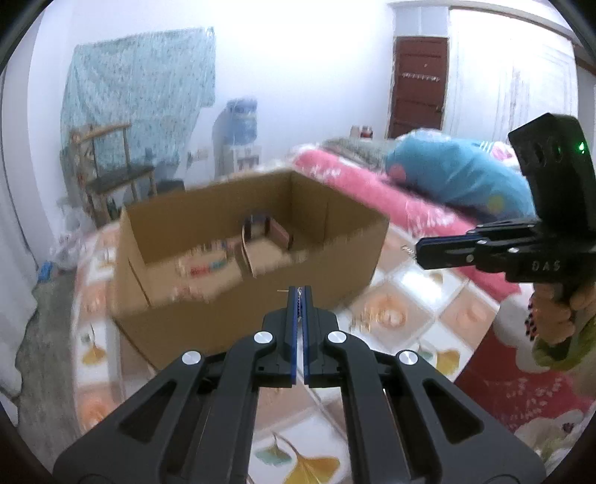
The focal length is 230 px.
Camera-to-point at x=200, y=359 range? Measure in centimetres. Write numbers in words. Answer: Six centimetres.
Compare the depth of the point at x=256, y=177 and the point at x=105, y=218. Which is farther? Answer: The point at x=105, y=218.
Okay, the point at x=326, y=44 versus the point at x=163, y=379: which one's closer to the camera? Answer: The point at x=163, y=379.
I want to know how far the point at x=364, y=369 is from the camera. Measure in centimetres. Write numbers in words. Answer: Six centimetres.
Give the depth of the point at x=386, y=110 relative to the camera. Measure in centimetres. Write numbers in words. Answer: Two hundred fifty-five centimetres.
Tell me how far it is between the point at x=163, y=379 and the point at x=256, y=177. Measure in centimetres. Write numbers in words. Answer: Thirty-five centimetres.
